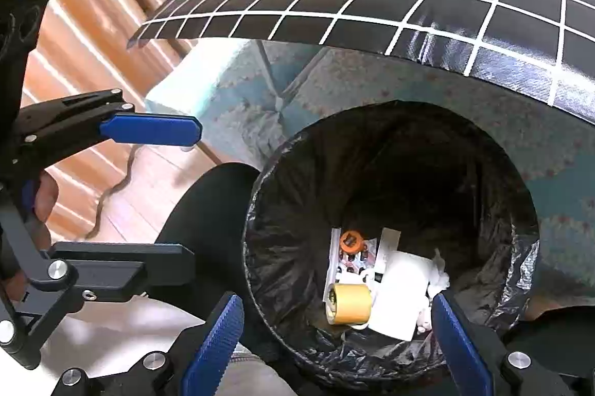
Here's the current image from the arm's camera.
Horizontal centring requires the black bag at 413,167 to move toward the left.
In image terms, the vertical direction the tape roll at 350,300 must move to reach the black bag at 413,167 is up.
